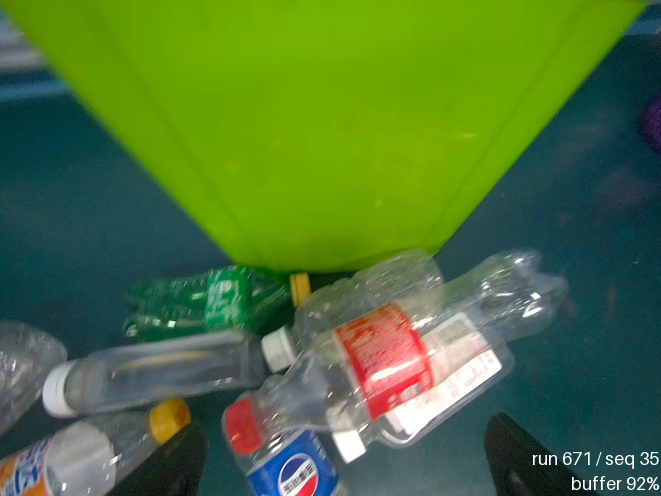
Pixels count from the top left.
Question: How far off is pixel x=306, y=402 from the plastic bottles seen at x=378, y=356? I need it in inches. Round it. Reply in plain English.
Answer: Estimated: 2 inches.

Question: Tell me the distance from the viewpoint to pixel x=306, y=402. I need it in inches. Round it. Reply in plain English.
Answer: That's 6 inches.

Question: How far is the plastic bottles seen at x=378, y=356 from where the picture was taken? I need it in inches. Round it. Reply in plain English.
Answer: Somewhere near 6 inches.

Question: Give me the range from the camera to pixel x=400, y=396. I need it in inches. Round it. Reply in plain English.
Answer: Somewhere near 6 inches.

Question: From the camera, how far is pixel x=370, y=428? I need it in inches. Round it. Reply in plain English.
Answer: Maybe 8 inches.

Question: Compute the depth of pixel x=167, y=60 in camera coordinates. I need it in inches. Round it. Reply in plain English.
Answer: That's 4 inches.

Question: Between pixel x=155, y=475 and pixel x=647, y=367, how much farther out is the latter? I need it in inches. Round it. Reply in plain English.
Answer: Around 7 inches deeper.

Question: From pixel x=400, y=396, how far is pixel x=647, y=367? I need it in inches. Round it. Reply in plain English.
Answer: About 11 inches, straight-line.

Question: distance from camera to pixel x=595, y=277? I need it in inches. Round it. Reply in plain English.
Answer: It's about 12 inches away.

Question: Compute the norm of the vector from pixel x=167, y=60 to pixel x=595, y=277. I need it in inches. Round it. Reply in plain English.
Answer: Approximately 16 inches.

